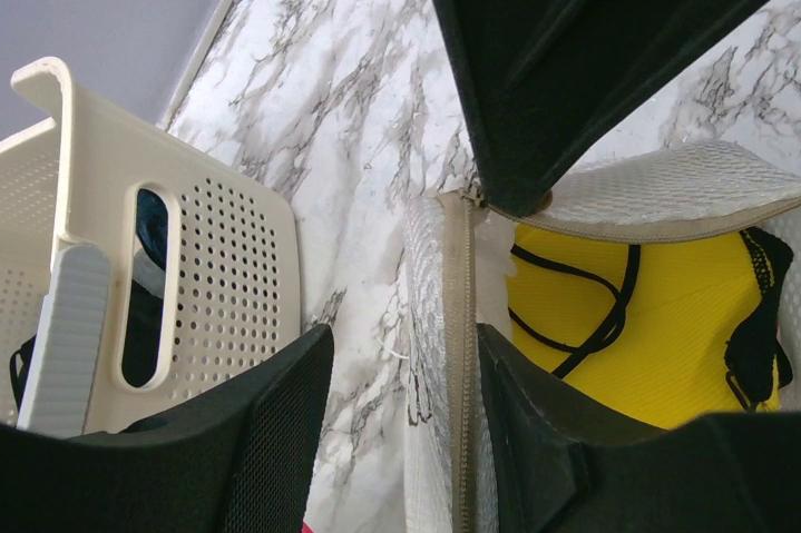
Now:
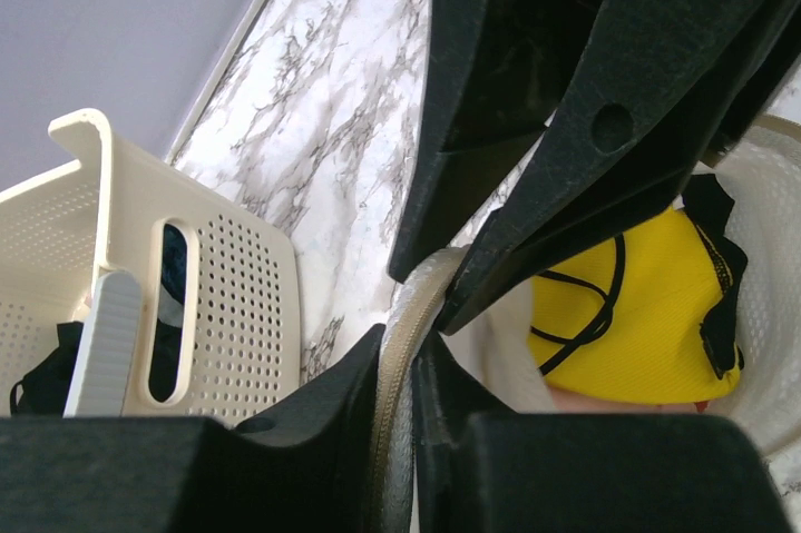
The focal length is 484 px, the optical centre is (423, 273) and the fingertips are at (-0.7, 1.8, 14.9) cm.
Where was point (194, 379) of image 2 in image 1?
[177, 361]
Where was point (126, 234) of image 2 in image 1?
[91, 201]
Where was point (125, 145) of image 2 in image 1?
[91, 99]
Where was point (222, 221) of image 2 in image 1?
[210, 186]
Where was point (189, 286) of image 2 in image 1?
[170, 258]
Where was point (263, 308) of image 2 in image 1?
[257, 280]
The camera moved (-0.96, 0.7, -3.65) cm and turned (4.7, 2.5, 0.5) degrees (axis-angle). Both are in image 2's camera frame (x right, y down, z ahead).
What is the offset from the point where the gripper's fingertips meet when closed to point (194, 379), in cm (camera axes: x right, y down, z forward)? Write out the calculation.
Same point in image 1: (177, 361)
Lens distortion: small
Corrected for the turn = (177, 361) rotated by (-4.7, -2.5, -0.5) degrees = (146, 408)
Parallax in x = 146 - 194 = -48 px
Pixels from centre = 146 - 423 = -277 px
Depth = (focal length * move right - pixels from centre * move ahead) / parallax = (484 * (-0.96) - (-277) * (-3.65)) / (-48) = (-464.64 - 1011.05) / (-48) = -1475.69 / (-48) = 30.7 cm
Right of the camera = (x - centre x) * depth / focal length = (194 - 423) * 30.7 / 484 = -14.5 cm
Down from the camera = (y - centre y) * depth / focal length = (379 - 273) * 30.7 / 484 = 6.7 cm
From the fingertips = (right, down, depth) - fingertips = (-14.5, 6.7, 30.7) - (-0.7, 1.8, 14.9) = (-13.8, 4.9, 15.8) cm
Between the fingers? no
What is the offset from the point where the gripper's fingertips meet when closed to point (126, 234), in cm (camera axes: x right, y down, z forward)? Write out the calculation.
Same point in image 1: (91, 201)
Lens distortion: small
Corrected for the turn = (91, 201) rotated by (-4.7, -2.5, -0.5) degrees = (62, 243)
Parallax in x = 62 - 126 = -64 px
Pixels from centre = 62 - 423 = -361 px
Depth = (focal length * move right - pixels from centre * move ahead) / parallax = (484 * (-0.96) - (-361) * (-3.65)) / (-64) = (-464.64 - 1317.65) / (-64) = -1782.29 / (-64) = 27.8 cm
Right of the camera: about -17.2 cm
Down from the camera: about -2.3 cm
From the fingertips = (right, down, depth) - fingertips = (-17.2, -2.3, 27.8) - (-0.7, 1.8, 14.9) = (-16.5, -4.1, 12.9) cm
Between the fingers? no
